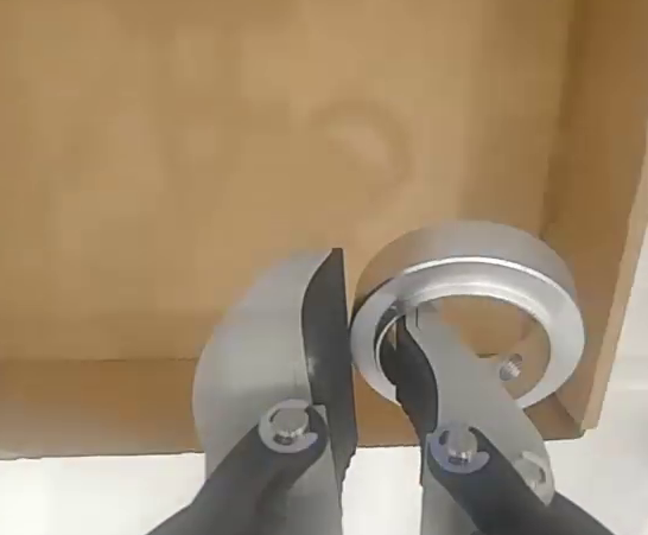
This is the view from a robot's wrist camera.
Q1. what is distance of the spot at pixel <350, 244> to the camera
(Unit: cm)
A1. 27.2

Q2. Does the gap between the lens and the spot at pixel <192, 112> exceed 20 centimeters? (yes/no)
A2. Yes

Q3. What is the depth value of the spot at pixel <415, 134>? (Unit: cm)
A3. 25.7

